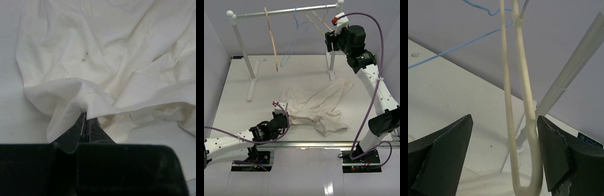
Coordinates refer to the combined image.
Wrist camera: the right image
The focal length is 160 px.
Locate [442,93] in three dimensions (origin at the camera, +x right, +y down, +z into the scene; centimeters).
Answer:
(-23.1, -1.7, 59.0)

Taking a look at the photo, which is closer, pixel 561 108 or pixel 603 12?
pixel 603 12

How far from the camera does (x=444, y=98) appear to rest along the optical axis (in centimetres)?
57.9

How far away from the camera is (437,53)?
68.3 cm

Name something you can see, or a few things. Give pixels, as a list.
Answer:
- pale hanger [525, 82]
- blue wire hanger [429, 59]

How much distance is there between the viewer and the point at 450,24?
53.3 centimetres

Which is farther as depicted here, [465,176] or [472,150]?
[472,150]

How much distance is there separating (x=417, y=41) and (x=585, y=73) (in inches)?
26.27

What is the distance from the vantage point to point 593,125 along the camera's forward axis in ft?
1.877

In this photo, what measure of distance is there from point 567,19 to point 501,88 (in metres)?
0.374

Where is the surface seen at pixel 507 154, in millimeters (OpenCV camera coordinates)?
(5, 188, 524)

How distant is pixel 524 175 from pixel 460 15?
0.529 meters

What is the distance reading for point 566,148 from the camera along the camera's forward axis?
73 mm

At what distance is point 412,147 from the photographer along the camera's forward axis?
0.241 feet

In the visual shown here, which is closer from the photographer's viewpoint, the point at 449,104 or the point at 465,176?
the point at 465,176

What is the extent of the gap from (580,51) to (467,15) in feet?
1.332

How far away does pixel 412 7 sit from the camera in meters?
0.550

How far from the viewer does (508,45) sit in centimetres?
48.8
